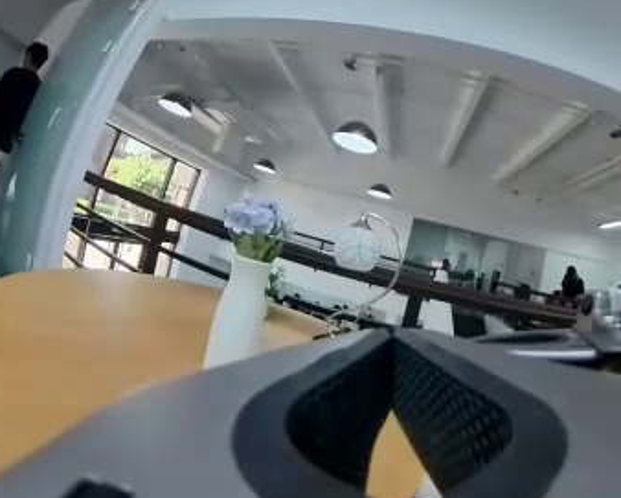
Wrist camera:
[request] What's the camera depth reading for pixel (248, 109)?
[reply] 5.11 metres
[request] Estimate depth: pixel (394, 155).
[reply] 5.79 metres
[request] Tell me the distance from the viewpoint to pixel (612, 94).
[reply] 0.69 metres
